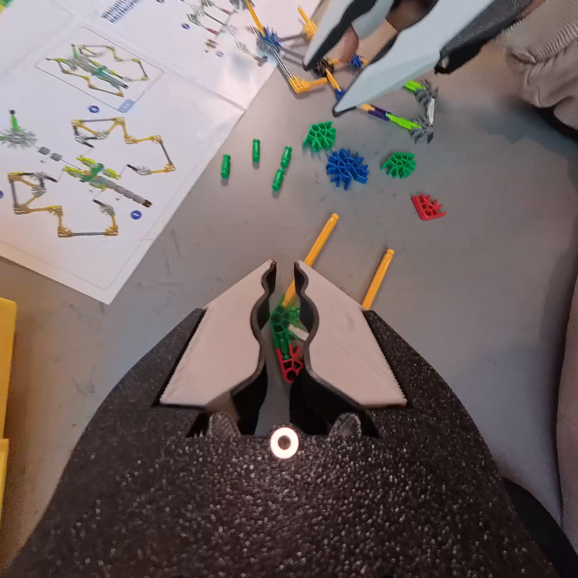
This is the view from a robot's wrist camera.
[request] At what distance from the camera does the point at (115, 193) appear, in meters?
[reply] 0.167 m.
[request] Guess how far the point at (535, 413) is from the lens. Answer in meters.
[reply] 0.191 m.
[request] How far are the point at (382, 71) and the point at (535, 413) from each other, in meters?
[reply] 0.273 m.
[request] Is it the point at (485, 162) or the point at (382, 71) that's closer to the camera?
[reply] The point at (382, 71).
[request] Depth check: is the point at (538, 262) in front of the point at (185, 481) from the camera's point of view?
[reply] No.
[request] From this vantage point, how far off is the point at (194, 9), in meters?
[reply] 0.221 m.
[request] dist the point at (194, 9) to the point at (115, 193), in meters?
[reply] 0.199 m.
